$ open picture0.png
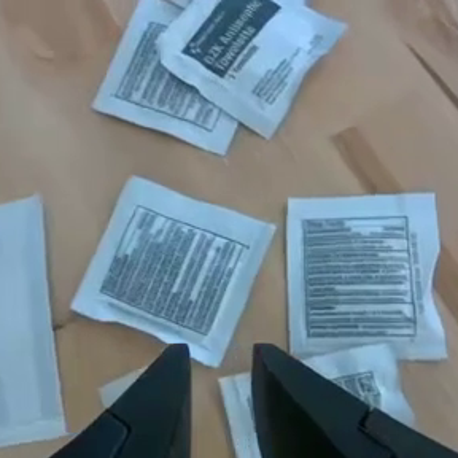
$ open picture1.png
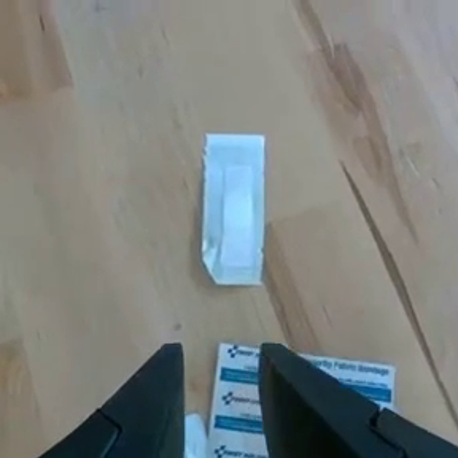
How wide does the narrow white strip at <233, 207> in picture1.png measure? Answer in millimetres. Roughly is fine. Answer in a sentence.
The span of the narrow white strip at <233, 207> in picture1.png from edge to edge is 22 mm.
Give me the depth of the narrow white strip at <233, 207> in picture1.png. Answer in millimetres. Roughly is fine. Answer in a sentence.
Along the camera's viewing axis, the narrow white strip at <233, 207> in picture1.png is 188 mm out.
